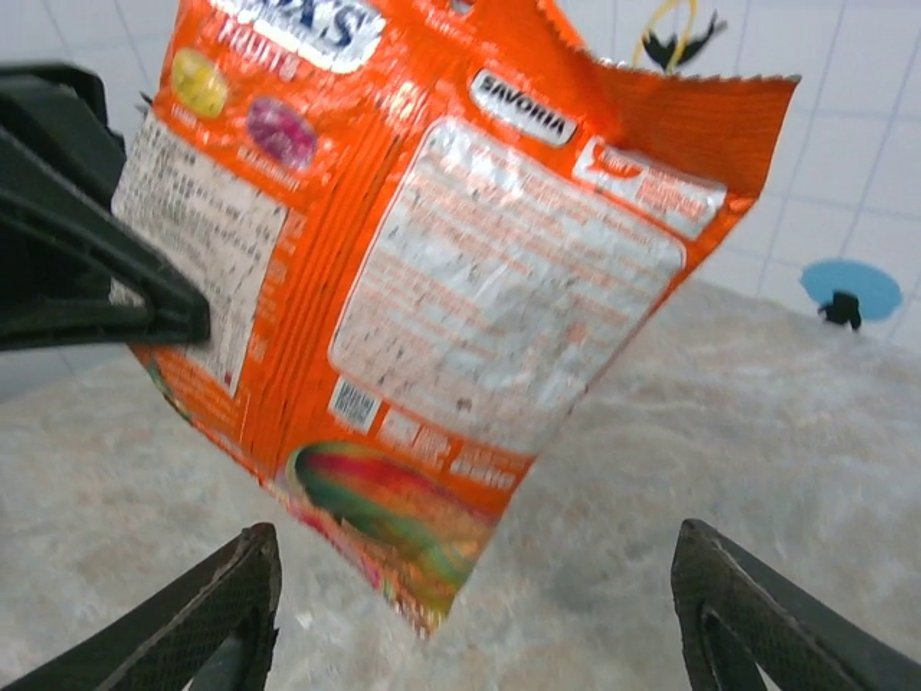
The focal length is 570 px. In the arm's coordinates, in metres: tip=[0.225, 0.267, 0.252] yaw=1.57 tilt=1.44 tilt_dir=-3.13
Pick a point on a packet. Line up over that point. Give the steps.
Packet: at (446, 288)
Spot straight below the gripper: below the picture
Gap right in the picture ≈ -0.003 m
Gap up in the picture ≈ 0.044 m
Picture right, in the arm's axes = (cos(yaw), sin(yaw)) = (cos(1.57), sin(1.57)) = (0.001, 1.000)
Picture up, in the arm's axes = (-sin(yaw), cos(yaw)) = (-1.000, 0.001)
Move = gap right × picture right + gap up × picture up = -0.003 × (0.001, 1.000) + 0.044 × (-1.000, 0.001) = (-0.044, -0.003) m
Target = tip + move = (0.225, 0.267) + (-0.044, -0.003) = (0.181, 0.264) m
Distance to move = √((-0.044)² + (-0.003)²) = 0.044 m
Already lined up (within 0.02 m)? 0.044 ≥ 0.02, so no
